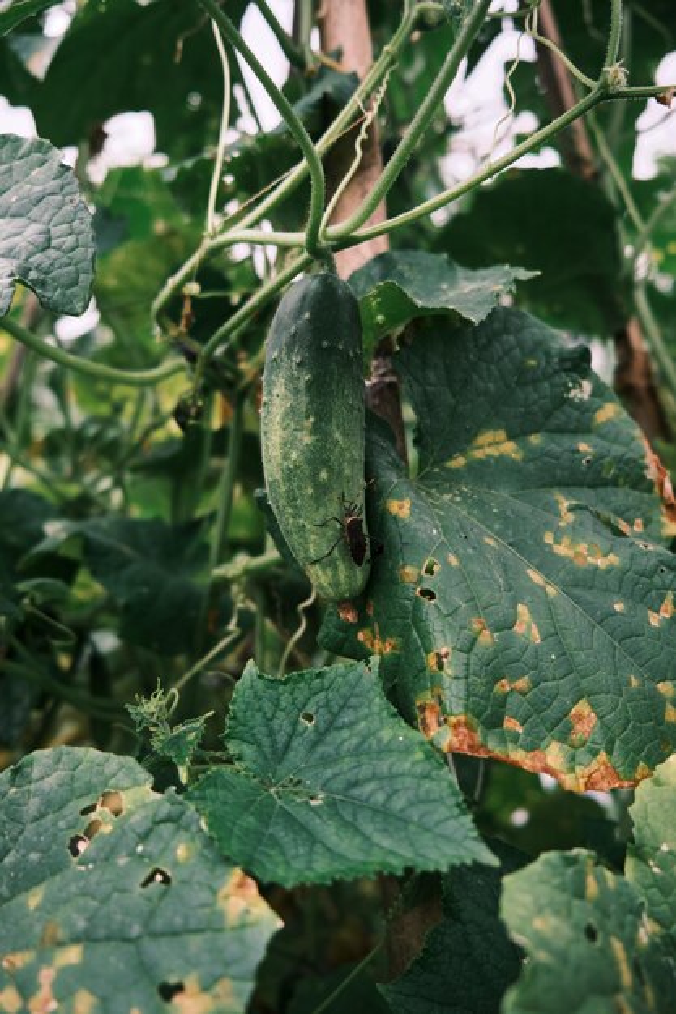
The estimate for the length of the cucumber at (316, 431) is 15 cm.
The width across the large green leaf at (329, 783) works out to 9 cm.
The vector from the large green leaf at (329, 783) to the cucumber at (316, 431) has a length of 17 cm.
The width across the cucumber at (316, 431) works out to 5 cm.
